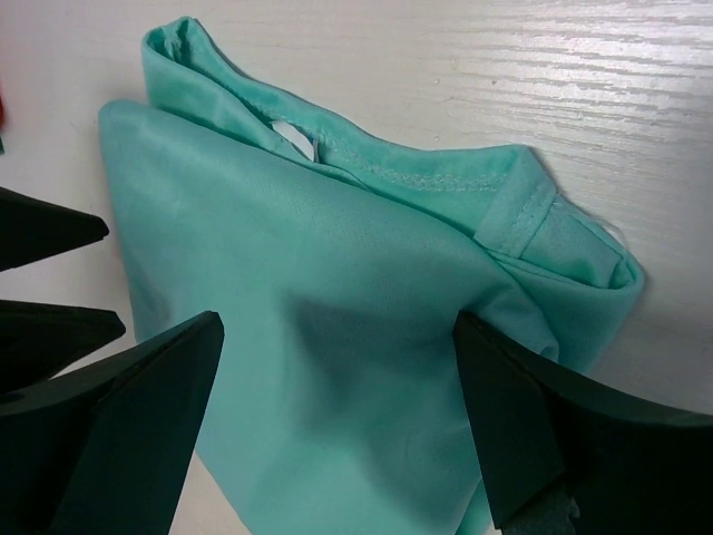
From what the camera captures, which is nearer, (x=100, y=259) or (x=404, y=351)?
(x=404, y=351)

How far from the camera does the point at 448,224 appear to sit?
14.1cm

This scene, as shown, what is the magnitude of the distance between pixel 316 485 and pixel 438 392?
2.93 inches

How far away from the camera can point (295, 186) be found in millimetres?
159

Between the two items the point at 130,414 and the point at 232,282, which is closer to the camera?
the point at 130,414

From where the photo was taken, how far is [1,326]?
0.576 feet

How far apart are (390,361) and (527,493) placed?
71mm

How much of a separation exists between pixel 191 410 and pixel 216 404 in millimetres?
109

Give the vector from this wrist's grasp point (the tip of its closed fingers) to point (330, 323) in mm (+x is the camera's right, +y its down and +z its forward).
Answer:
(-4, 2, 15)

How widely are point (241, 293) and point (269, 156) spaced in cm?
6.1

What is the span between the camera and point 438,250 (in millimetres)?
135

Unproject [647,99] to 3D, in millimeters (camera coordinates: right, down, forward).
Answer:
(70, -42, 104)

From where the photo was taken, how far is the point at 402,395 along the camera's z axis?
157 mm

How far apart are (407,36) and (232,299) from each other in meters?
0.128

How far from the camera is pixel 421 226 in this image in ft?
0.456

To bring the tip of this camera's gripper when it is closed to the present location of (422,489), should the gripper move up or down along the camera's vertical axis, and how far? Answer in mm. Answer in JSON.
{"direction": "down", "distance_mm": 61}

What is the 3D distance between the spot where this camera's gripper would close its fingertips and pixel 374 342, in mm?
17

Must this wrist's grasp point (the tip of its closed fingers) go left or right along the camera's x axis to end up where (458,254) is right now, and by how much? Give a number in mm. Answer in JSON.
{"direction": "right", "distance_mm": 37}

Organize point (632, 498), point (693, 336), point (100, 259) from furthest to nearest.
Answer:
point (100, 259) > point (693, 336) > point (632, 498)

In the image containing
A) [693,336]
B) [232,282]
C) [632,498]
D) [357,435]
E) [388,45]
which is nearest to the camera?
[632,498]

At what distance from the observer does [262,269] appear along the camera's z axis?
17.9 centimetres

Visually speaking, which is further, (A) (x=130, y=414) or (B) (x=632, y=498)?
(A) (x=130, y=414)

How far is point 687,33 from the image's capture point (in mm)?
97

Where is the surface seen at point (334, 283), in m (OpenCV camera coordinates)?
(-0.008, 0.003, 0.157)

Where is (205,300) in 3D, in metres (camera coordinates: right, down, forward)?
(-0.073, 0.013, 0.211)

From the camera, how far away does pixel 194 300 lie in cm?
21.7

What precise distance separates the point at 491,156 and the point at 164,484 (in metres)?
0.125
